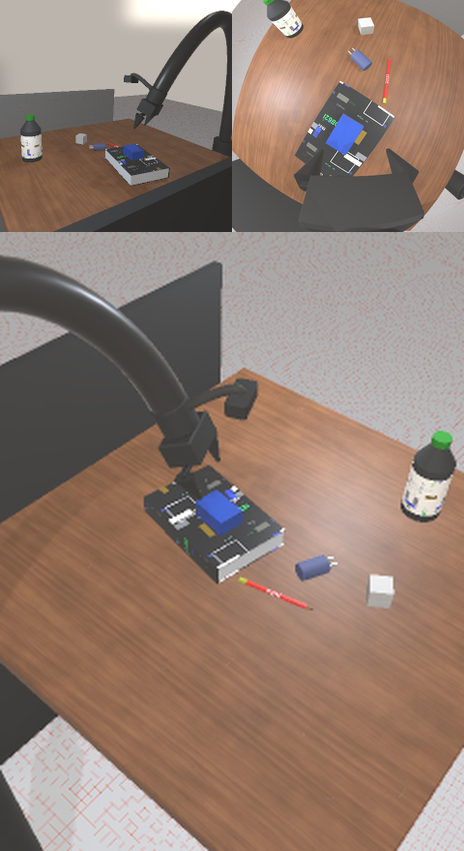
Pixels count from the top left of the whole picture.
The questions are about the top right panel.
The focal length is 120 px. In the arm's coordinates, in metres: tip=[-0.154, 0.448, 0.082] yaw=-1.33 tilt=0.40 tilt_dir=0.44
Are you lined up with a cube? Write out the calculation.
Cube: pixel (365, 26)
Where the gripper would land: (356, 136)
Error right in the picture ≈ 0.027 m
Error up in the picture ≈ 0.262 m
Picture right, in the arm's axes = (cos(yaw), sin(yaw)) = (cos(-1.33), sin(-1.33)) = (0.238, -0.971)
Picture up, in the arm's axes = (-sin(yaw), cos(yaw)) = (0.971, 0.238)
Move = error right × picture right + error up × picture up = 0.027 × (0.238, -0.971) + 0.262 × (0.971, 0.238) = (0.261, 0.036) m
Goal = tip + move = (-0.154, 0.448) + (0.261, 0.036) = (0.107, 0.484) m
Distance to move = √(0.261² + 0.036²) = 0.263 m
Lined up (within 0.02 m)? 0.263 ≥ 0.02, so no
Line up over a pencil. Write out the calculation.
Pencil: pixel (387, 80)
Where the gripper would land: (356, 136)
Error right in the picture ≈ 0.071 m
Error up in the picture ≈ 0.123 m
Picture right, in the arm's axes = (cos(yaw), sin(yaw)) = (cos(-1.33), sin(-1.33)) = (0.238, -0.971)
Picture up, in the arm's axes = (-sin(yaw), cos(yaw)) = (0.971, 0.238)
Move = error right × picture right + error up × picture up = 0.071 × (0.238, -0.971) + 0.123 × (0.971, 0.238) = (0.136, -0.040) m
Goal = tip + move = (-0.154, 0.448) + (0.136, -0.040) = (-0.018, 0.408) m
Distance to move = √(0.136² + (-0.040)²) = 0.142 m
Lined up already (within 0.02 m)? 0.142 ≥ 0.02, so no
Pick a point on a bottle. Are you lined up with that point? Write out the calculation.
Bottle: pixel (283, 17)
Where the gripper would land: (356, 136)
Error right in the picture ≈ -0.172 m
Error up in the picture ≈ 0.287 m
Picture right, in the arm's axes = (cos(yaw), sin(yaw)) = (cos(-1.33), sin(-1.33)) = (0.238, -0.971)
Picture up, in the arm's axes = (-sin(yaw), cos(yaw)) = (0.971, 0.238)
Move = error right × picture right + error up × picture up = -0.172 × (0.238, -0.971) + 0.287 × (0.971, 0.238) = (0.238, 0.235) m
Goal = tip + move = (-0.154, 0.448) + (0.238, 0.235) = (0.084, 0.683) m
Distance to move = √(0.238² + 0.235²) = 0.334 m
Lined up (within 0.02 m)? 0.334 ≥ 0.02, so no
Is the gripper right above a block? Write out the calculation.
Block: pixel (344, 134)
Where the gripper would land: (356, 136)
Error right in the picture ≈ -0.020 m
Error up in the picture ≈ 0.009 m
Picture right, in the arm's axes = (cos(yaw), sin(yaw)) = (cos(-1.33), sin(-1.33)) = (0.238, -0.971)
Picture up, in the arm's axes = (-sin(yaw), cos(yaw)) = (0.971, 0.238)
Move = error right × picture right + error up × picture up = -0.020 × (0.238, -0.971) + 0.009 × (0.971, 0.238) = (0.004, 0.022) m
Goal = tip + move = (-0.154, 0.448) + (0.004, 0.022) = (-0.150, 0.470) m
Distance to move = √(0.004² + 0.022²) = 0.022 m
Lined up (within 0.02 m)? 0.022 ≥ 0.02, so no
